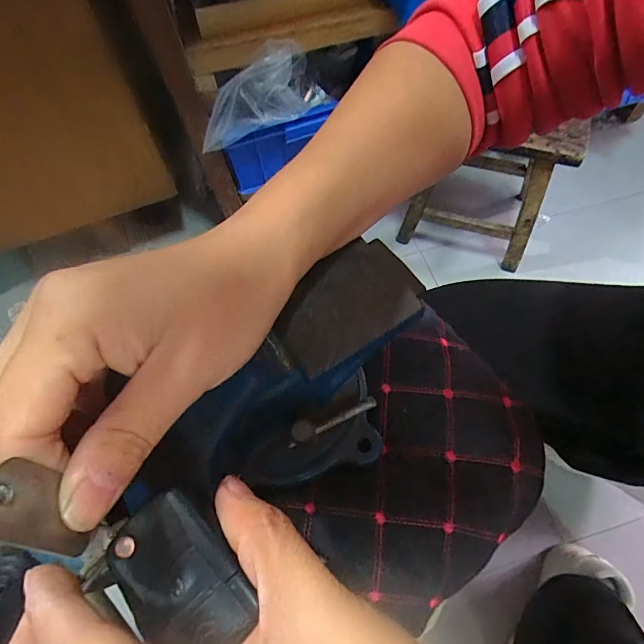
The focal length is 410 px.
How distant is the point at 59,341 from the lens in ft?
0.357

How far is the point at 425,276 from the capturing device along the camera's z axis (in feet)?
2.808

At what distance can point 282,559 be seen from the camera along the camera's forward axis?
0.112m

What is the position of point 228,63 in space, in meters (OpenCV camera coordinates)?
(-0.151, -0.414, 0.651)

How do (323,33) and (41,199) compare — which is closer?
(323,33)

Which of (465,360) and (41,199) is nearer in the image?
(465,360)

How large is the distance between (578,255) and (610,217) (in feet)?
0.330

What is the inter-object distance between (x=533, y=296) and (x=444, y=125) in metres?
0.354

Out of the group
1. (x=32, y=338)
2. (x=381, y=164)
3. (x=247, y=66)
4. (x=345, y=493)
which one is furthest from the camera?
(x=247, y=66)

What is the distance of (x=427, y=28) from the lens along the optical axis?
0.720 ft

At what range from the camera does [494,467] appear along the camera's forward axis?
253mm

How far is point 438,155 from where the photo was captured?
22.1cm

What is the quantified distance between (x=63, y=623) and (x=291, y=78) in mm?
757

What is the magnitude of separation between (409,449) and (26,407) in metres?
0.214

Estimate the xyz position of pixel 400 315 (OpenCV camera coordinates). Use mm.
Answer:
(37, -3, 194)

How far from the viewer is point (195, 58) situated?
0.611 metres

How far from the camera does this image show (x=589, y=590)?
500 millimetres

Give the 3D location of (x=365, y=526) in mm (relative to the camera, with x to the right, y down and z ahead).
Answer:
(26, 121, 240)

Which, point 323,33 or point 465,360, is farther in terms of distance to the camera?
point 323,33

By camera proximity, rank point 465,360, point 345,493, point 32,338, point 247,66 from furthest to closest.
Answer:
point 247,66, point 465,360, point 345,493, point 32,338

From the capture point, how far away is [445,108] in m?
0.214

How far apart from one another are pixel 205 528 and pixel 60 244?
87.9 cm

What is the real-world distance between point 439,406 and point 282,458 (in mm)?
109
